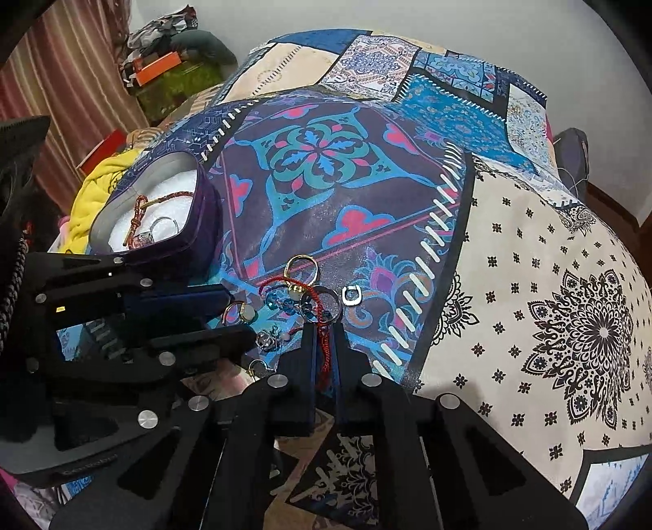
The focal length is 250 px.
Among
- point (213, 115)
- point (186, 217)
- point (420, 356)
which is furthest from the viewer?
point (213, 115)

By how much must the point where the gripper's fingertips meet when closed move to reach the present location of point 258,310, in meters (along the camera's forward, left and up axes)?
(0.004, 0.034, 0.014)

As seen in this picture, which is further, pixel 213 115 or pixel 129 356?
pixel 213 115

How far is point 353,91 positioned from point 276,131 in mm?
306

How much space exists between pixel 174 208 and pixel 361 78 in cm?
46.0

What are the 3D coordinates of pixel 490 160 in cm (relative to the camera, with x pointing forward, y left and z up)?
(19.2, -17.3, 11.0)

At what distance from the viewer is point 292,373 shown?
0.08 metres

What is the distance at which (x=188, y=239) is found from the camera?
128 mm

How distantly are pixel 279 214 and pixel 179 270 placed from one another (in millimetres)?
71

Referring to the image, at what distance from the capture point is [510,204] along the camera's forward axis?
12.7cm

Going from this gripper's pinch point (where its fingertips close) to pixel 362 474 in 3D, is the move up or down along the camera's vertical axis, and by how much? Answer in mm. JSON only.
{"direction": "down", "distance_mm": 57}

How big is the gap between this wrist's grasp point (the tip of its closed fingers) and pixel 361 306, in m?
0.03

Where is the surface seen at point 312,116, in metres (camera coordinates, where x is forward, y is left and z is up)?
(0.183, 0.005, 0.128)

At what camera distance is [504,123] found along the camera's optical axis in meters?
0.34

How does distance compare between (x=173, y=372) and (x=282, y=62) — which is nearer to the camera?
(x=173, y=372)

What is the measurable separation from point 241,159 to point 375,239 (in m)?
0.12

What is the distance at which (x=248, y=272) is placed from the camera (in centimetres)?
14.4

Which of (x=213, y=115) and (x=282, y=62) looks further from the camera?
(x=282, y=62)

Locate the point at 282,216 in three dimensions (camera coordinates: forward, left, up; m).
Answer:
(0.154, 0.022, 0.033)

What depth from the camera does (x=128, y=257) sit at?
0.11m

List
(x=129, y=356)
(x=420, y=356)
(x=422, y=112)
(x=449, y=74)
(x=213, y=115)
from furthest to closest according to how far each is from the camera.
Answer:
(x=449, y=74) → (x=422, y=112) → (x=213, y=115) → (x=420, y=356) → (x=129, y=356)

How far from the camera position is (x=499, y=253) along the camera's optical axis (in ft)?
0.40

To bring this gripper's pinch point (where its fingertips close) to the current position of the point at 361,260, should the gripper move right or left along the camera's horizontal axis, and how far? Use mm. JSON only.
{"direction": "right", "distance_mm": 23}

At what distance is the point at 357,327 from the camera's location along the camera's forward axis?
0.410 ft

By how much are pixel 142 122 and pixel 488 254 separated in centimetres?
202.8

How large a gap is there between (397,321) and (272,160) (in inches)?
5.48

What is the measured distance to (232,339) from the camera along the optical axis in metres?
0.11
